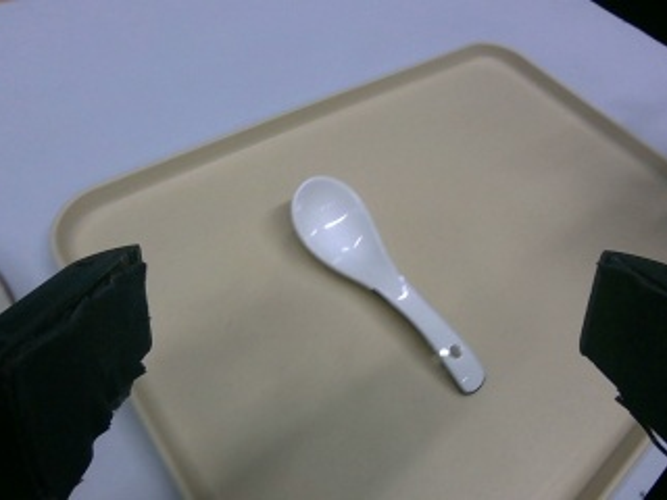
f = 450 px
**Question:** Farther one, pixel column 665, row 421 or pixel column 563, row 248?
**Answer:** pixel column 563, row 248

**Question:** What is the distance between the camera and pixel column 276, row 278? Measure in centimeters.
**Answer:** 24.0

**Question:** is pixel column 46, row 176 nearer to camera compared to pixel column 63, row 34
**Answer:** Yes.

**Question:** Report the point-to-point distance between pixel column 551, row 240 and pixel column 46, row 176. Measure in centimeters.
**Answer:** 30.6

**Question:** What's the z-distance of pixel column 322, row 251 from the camera? Measure in centimeters.
**Answer:** 24.1

**Question:** Distance of pixel column 551, row 240 from the lens? Measure in centimeters.
**Answer:** 28.8

